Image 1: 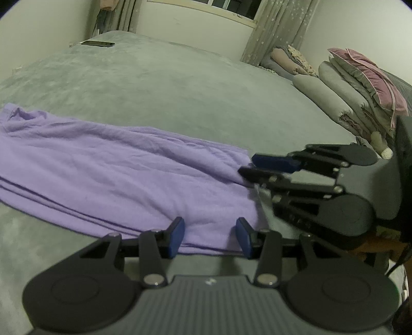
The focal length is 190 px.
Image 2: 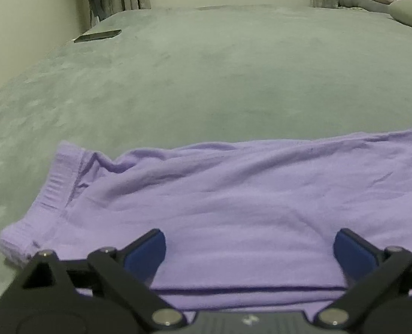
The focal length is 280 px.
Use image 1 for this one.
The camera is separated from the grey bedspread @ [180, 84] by forty-three centimetres.
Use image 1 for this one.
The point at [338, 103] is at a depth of eighty-six centimetres.
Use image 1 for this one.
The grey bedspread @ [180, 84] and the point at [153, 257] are forty-four centimetres apart.
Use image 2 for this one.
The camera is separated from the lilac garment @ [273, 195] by eighteen centimetres.
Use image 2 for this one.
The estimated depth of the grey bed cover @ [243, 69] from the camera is forty centimetres.
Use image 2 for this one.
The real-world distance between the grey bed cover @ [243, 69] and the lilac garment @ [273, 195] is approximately twenty-eight centimetres.
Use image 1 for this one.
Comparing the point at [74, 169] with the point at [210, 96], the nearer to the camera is the point at [74, 169].
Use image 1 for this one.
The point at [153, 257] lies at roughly eight centimetres from the camera.
